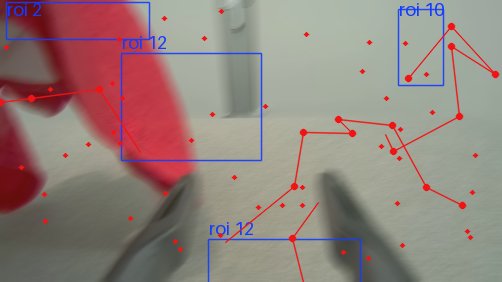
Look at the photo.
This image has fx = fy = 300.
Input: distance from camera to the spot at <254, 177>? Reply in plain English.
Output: About 28.2 cm from the camera.
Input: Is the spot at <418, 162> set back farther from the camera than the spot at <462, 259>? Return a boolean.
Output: True
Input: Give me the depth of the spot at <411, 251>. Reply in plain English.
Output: Maybe 20.8 cm.
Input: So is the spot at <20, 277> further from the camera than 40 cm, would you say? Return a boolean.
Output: False
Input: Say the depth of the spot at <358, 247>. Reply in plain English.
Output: Approximately 7.5 cm.
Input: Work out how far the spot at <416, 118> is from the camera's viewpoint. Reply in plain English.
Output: It's about 40.6 cm away.
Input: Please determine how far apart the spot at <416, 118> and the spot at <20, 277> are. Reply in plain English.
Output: roughly 45.5 cm
